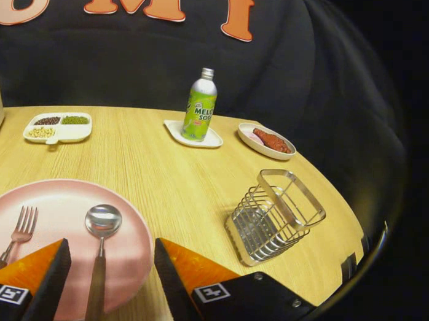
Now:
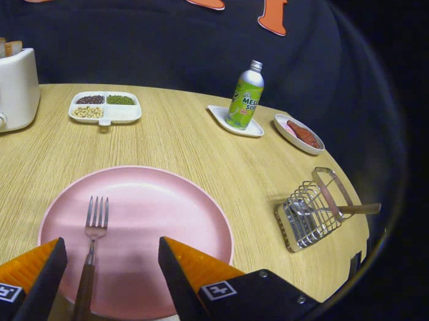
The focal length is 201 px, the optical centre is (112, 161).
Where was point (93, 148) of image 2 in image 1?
[38, 165]
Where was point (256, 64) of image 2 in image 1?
[207, 71]
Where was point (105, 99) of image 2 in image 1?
[61, 120]
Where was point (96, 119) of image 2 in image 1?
[45, 139]
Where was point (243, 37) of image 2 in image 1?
[204, 48]
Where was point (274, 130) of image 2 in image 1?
[238, 140]
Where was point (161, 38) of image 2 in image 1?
[121, 57]
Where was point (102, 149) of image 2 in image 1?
[46, 166]
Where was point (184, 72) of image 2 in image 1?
[145, 89]
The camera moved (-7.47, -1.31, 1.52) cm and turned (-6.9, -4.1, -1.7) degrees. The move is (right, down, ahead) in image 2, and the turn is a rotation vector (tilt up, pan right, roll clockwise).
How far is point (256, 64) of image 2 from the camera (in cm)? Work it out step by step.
Match in image 1: (207, 71)
Lens distortion: too large to triangulate
Estimated depth ~ 29.5 cm
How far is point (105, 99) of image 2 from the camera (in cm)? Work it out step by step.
Match in image 1: (61, 120)
Lens distortion: too large to triangulate
Estimated depth ~ 45.4 cm
